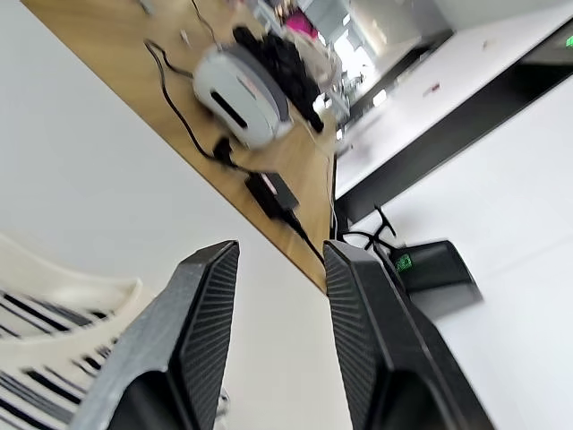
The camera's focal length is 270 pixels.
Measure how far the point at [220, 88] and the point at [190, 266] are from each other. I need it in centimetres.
Roughly 44.5 centimetres.
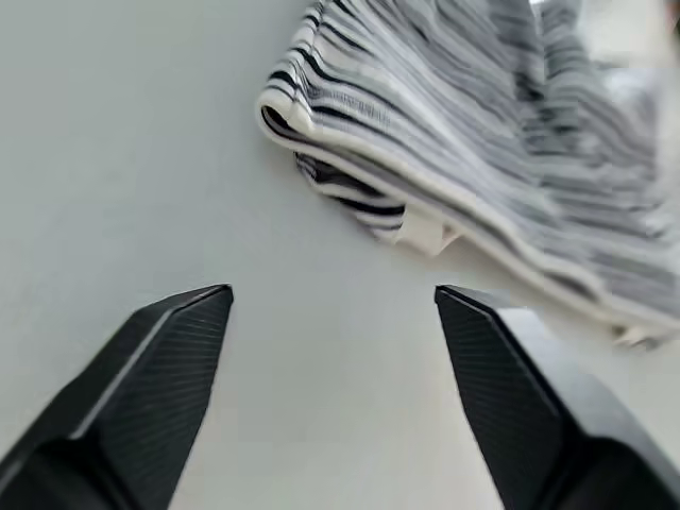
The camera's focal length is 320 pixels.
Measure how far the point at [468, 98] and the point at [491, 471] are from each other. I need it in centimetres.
Roughly 17.6 centimetres.
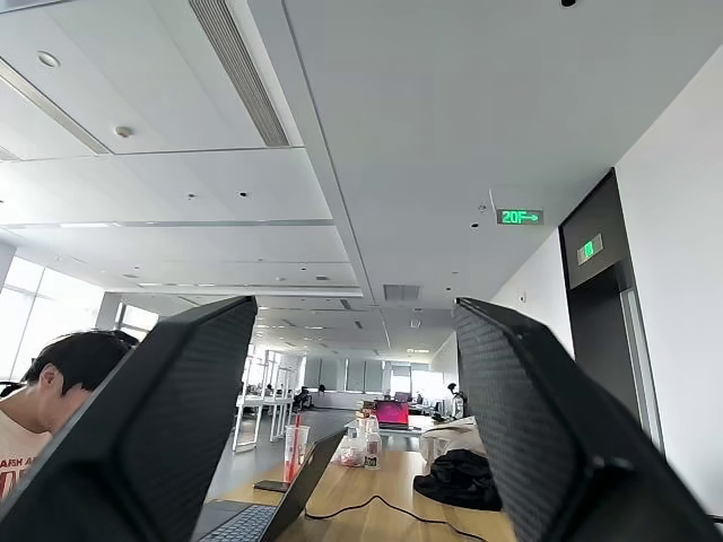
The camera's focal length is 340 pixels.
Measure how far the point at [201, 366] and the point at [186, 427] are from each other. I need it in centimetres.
Roughly 1.2 centimetres.
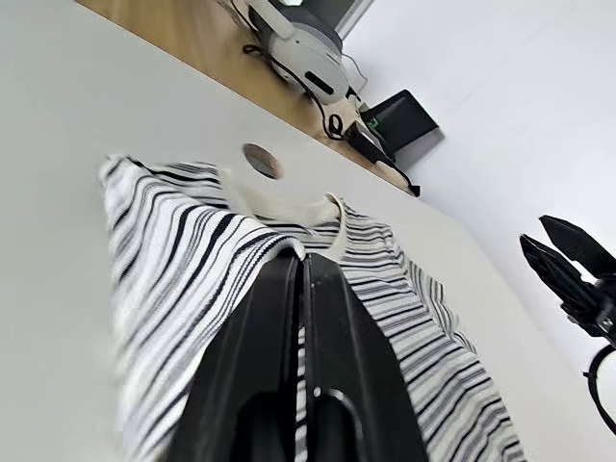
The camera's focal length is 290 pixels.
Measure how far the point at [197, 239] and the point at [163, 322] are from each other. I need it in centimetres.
Roughly 4.3 centimetres.
